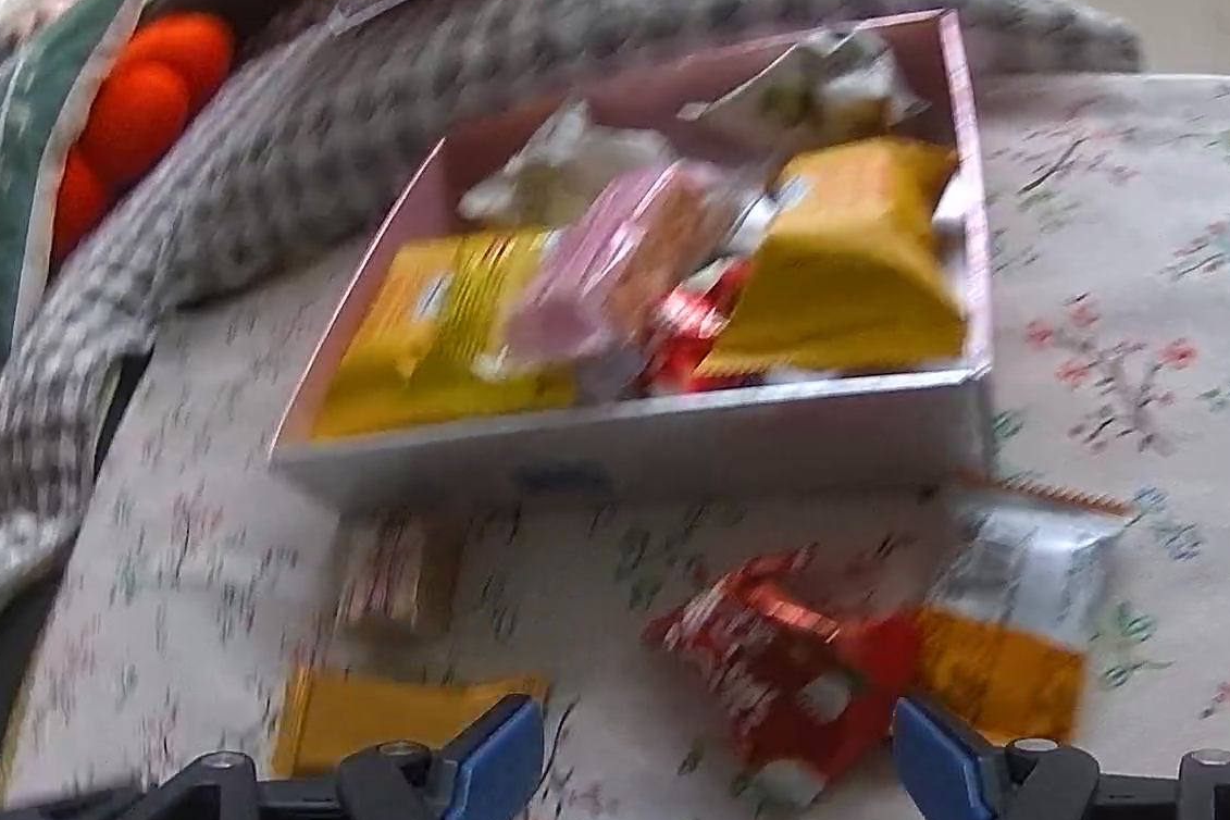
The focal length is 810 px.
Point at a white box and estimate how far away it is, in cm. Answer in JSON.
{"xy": [914, 426], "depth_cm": 19.6}
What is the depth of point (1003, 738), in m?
0.172
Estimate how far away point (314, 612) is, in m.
0.285
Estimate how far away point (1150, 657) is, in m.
0.177
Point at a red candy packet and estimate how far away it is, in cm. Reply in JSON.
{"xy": [810, 686], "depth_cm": 17.5}
